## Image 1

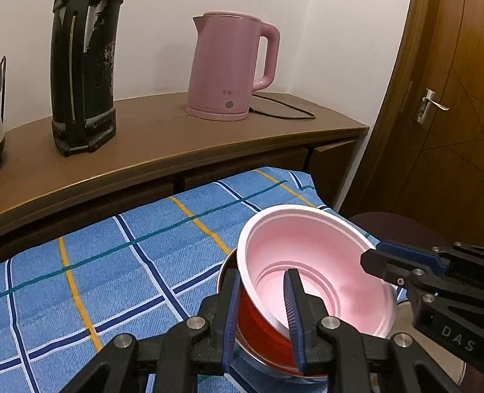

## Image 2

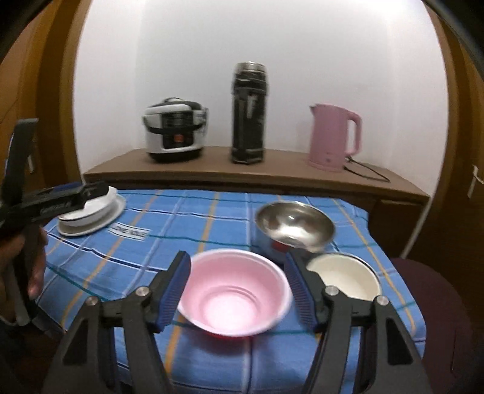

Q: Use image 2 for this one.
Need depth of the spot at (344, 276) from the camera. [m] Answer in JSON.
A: {"value_m": 0.214}
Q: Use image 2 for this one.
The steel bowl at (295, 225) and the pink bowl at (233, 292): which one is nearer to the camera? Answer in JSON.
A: {"value": "pink bowl"}
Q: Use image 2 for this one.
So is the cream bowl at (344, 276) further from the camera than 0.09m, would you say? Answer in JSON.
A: {"value": true}
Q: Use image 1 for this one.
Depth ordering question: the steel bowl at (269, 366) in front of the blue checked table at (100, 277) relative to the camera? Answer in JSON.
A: {"value": true}
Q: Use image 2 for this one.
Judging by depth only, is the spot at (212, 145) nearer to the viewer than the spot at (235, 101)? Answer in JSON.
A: {"value": false}
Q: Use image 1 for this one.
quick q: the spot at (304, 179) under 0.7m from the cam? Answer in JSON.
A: {"value": true}
